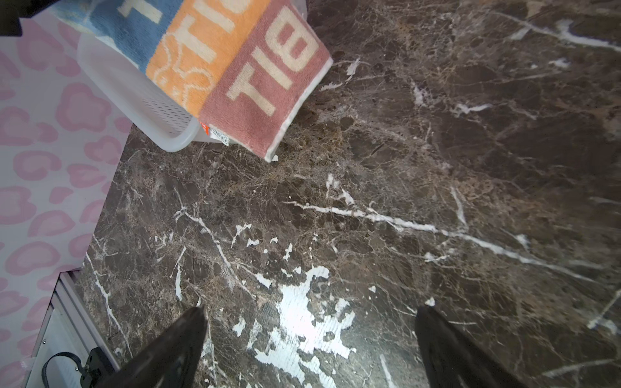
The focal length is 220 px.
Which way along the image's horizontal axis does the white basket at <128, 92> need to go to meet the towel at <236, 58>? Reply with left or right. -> Right
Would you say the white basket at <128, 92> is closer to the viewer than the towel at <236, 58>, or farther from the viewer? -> Farther
